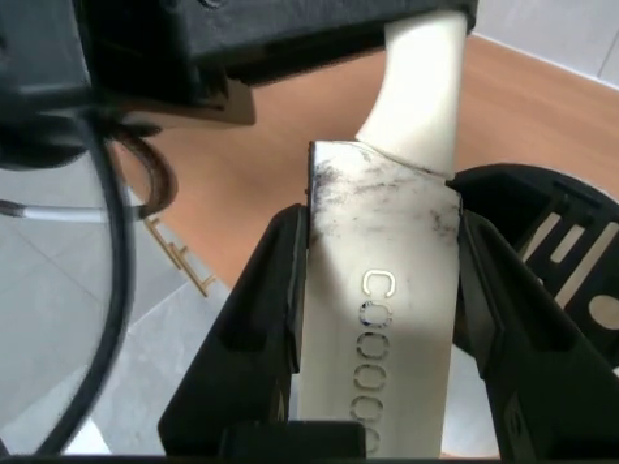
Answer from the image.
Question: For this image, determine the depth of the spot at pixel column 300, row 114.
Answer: 691 millimeters

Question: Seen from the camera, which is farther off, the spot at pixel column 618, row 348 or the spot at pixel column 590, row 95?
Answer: The spot at pixel column 590, row 95

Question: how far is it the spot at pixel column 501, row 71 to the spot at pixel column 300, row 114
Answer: 328 millimeters

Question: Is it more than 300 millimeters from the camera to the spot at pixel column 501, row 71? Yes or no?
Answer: Yes

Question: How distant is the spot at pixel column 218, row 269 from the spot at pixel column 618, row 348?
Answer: 419 millimeters

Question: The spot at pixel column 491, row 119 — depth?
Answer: 597 millimeters

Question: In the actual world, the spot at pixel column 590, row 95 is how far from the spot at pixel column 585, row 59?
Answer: 54 millimeters

